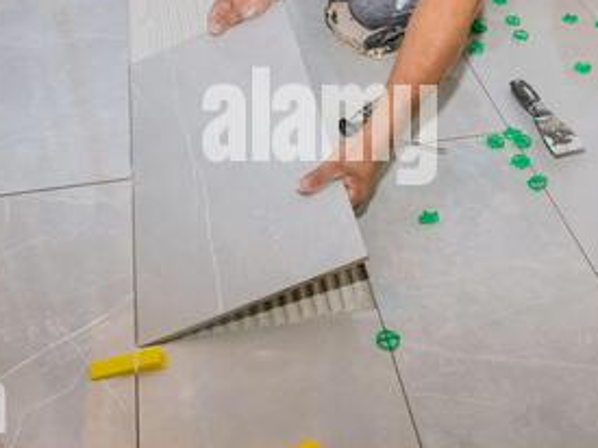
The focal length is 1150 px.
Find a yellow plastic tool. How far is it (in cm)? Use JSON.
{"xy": [129, 364], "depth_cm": 153.6}
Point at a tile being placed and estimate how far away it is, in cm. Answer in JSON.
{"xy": [225, 179], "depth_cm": 170.0}
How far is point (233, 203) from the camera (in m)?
1.67
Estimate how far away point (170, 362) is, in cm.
155.4
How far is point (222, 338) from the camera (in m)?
1.58
